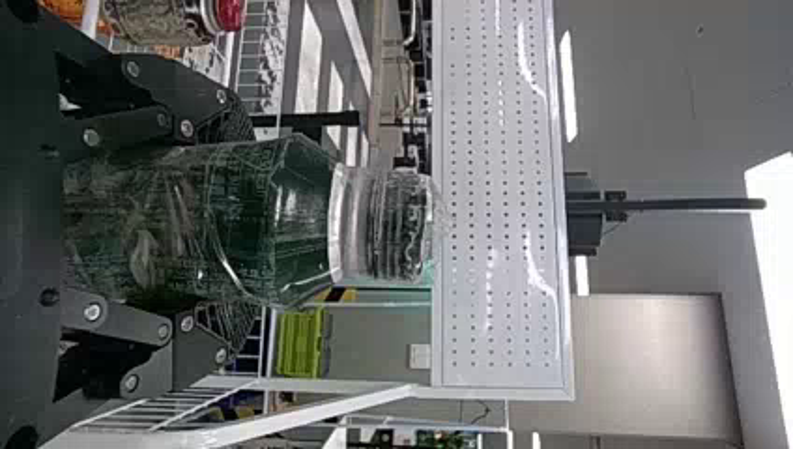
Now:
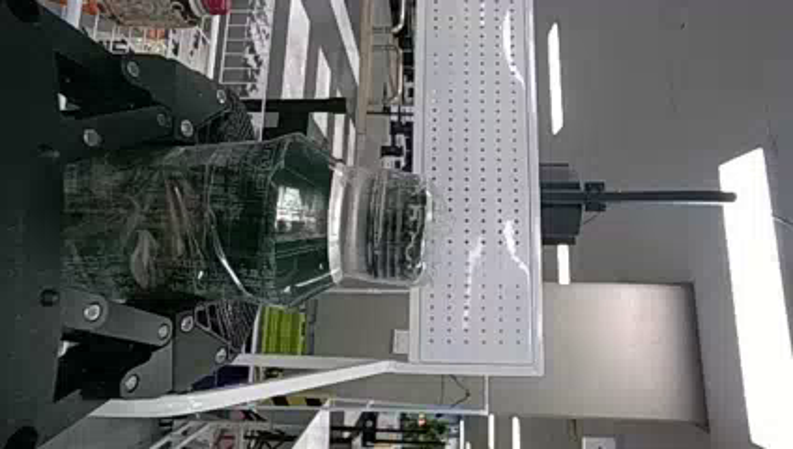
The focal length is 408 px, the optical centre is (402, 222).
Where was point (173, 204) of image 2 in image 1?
moved
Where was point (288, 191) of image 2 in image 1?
moved
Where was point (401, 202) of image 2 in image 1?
moved
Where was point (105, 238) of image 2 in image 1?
moved
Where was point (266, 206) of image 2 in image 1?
moved
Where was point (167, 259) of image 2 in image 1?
moved
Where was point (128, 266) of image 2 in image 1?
moved
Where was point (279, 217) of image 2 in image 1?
moved
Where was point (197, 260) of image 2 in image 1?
moved
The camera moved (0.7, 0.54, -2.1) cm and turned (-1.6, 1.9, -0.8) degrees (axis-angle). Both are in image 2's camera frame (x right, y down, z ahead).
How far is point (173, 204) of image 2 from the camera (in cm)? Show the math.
Same point in image 1: it moved, so can't triangulate
Depth by eye ≈ 11.5 cm
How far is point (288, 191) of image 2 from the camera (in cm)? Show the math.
Same point in image 1: it moved, so can't triangulate
Depth by eye ≈ 11.2 cm
